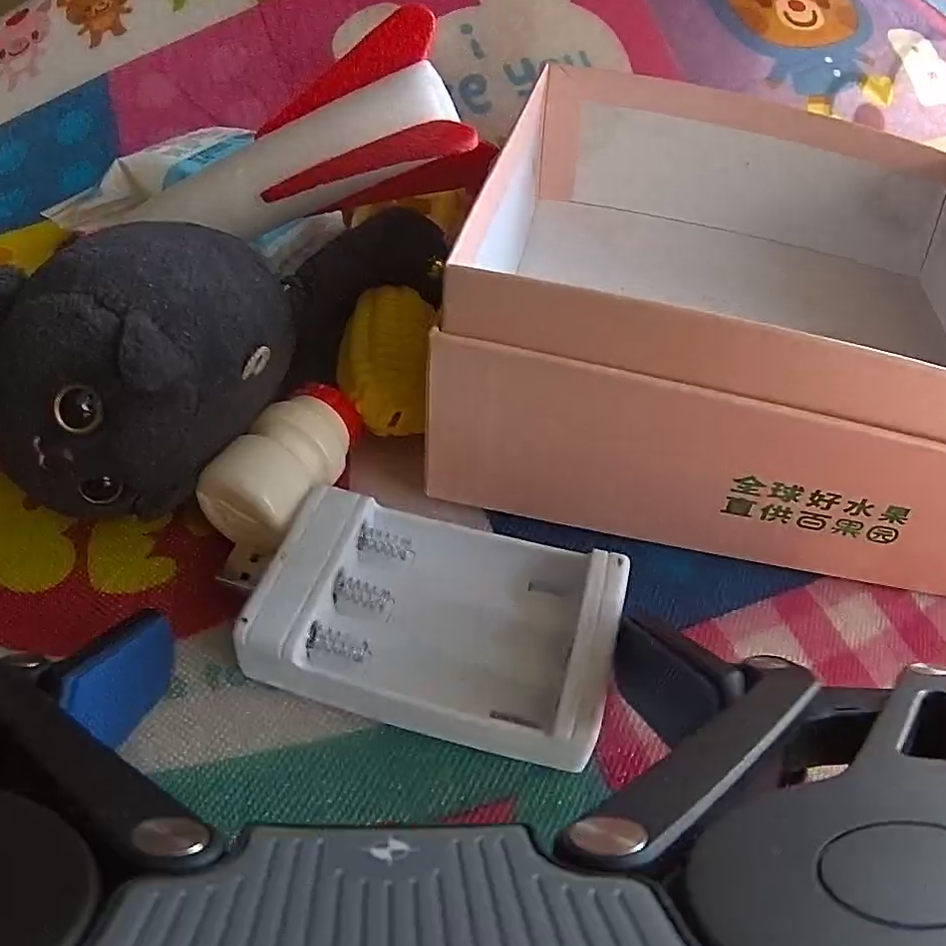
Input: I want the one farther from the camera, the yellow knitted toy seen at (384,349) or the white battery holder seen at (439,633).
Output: The yellow knitted toy
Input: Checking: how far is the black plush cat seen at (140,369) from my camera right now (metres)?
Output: 0.147 m
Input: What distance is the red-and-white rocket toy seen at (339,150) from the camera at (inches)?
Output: 8.0 in
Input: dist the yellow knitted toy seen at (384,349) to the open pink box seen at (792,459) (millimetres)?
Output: 107 mm
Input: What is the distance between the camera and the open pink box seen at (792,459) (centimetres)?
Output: 14.6 cm
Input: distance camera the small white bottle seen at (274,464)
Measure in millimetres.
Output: 172 mm
